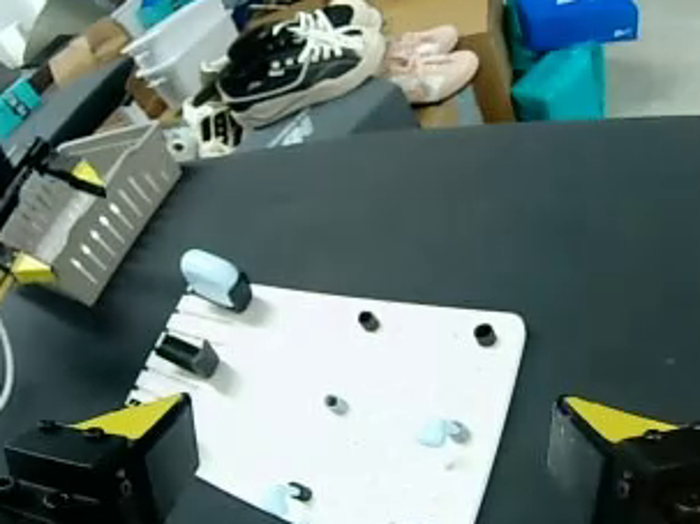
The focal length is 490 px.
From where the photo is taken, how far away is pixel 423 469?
25.1cm

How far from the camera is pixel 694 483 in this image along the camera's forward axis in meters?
0.061

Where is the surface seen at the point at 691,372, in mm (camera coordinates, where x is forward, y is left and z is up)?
(216, -186, -65)

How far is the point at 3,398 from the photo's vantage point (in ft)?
1.596

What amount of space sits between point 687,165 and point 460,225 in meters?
0.182

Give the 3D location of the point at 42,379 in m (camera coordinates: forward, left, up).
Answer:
(0.475, 0.357, -0.143)

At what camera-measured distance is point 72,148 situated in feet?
2.351

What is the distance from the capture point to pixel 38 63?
3.275 m

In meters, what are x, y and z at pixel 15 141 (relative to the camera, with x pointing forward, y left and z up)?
(1.550, 1.328, 0.441)

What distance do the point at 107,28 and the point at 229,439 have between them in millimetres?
2459

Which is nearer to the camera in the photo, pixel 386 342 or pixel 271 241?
pixel 386 342

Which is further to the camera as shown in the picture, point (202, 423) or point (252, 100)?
point (252, 100)

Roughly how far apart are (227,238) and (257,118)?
1.384 ft

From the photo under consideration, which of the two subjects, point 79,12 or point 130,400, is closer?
point 130,400

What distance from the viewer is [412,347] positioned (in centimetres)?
30.2

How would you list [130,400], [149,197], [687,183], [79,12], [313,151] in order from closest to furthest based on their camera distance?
1. [687,183]
2. [130,400]
3. [313,151]
4. [149,197]
5. [79,12]

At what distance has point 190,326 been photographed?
406 millimetres

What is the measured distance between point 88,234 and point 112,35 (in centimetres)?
208.6

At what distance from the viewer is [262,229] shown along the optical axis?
458 mm

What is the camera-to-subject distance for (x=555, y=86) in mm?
1073

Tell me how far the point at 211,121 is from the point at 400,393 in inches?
32.65

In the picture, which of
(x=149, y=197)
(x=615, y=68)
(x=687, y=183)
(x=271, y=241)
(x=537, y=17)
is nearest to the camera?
(x=687, y=183)

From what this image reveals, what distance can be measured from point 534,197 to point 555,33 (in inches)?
40.51
